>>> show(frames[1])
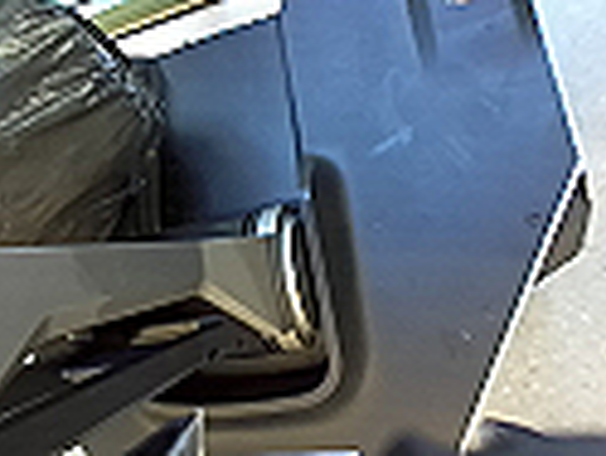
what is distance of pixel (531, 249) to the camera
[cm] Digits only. 36.0
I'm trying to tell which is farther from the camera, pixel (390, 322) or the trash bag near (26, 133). pixel (390, 322)
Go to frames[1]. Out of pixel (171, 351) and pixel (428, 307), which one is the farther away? pixel (428, 307)
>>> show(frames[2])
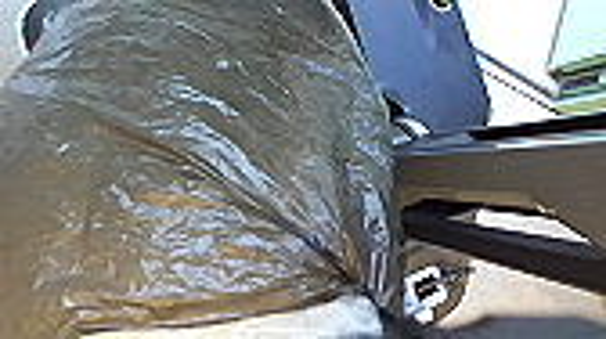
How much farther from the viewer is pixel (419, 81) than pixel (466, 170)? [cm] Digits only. 35.4
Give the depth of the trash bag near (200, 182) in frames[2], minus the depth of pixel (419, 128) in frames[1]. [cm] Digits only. -28.1
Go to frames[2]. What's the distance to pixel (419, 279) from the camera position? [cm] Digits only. 48.8
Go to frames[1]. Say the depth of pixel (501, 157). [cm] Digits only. 38.0
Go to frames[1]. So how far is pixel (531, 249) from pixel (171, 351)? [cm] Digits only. 28.9
